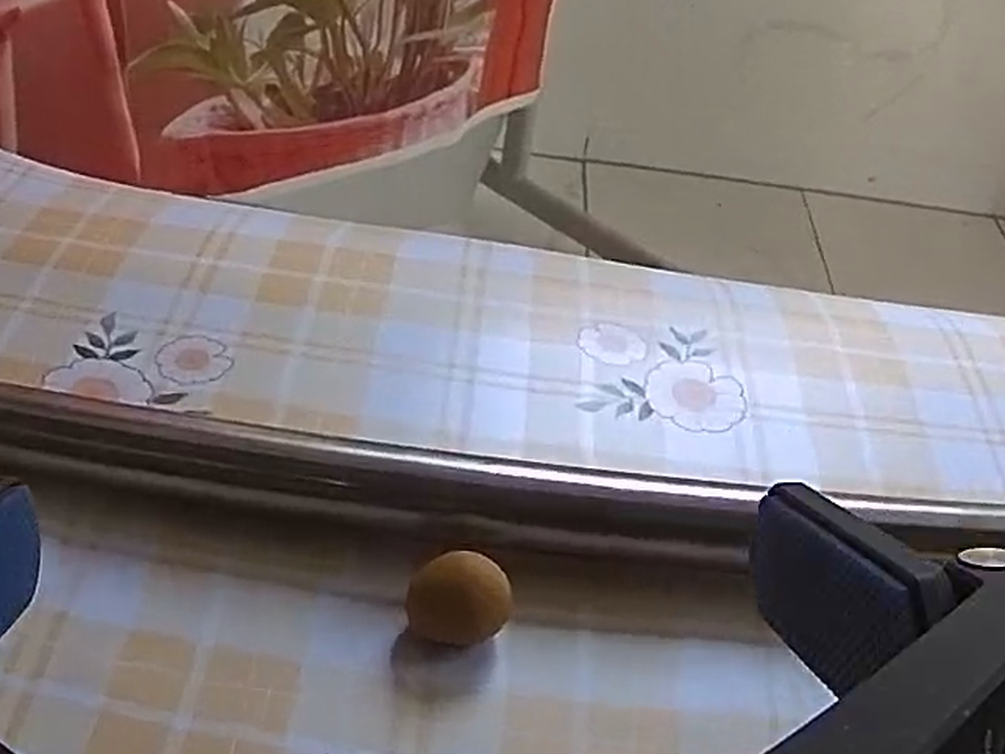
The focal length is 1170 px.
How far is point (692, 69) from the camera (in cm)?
143.5
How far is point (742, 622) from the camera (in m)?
0.328
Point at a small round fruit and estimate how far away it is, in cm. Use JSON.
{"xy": [456, 601], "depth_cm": 31.0}
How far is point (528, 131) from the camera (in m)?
1.318
